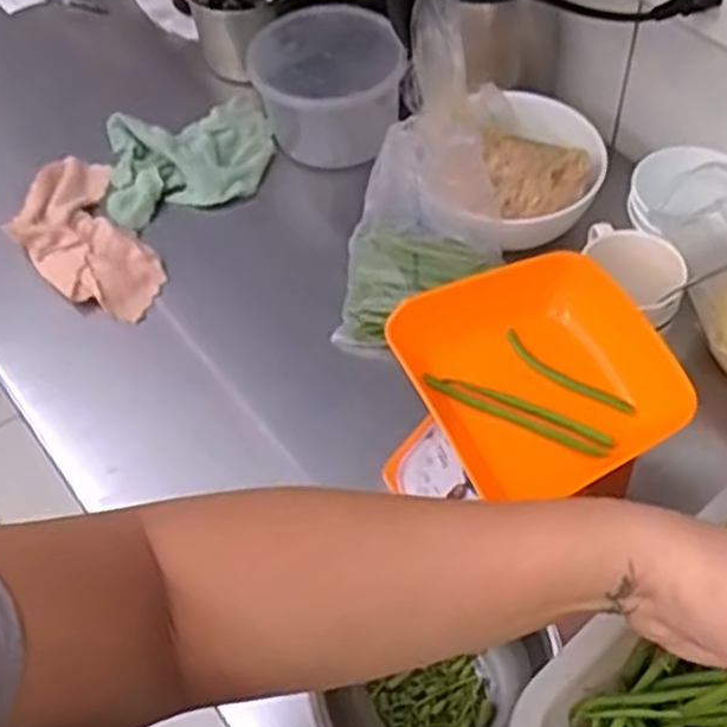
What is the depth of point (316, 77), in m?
0.824
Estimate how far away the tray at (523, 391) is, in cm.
54.7
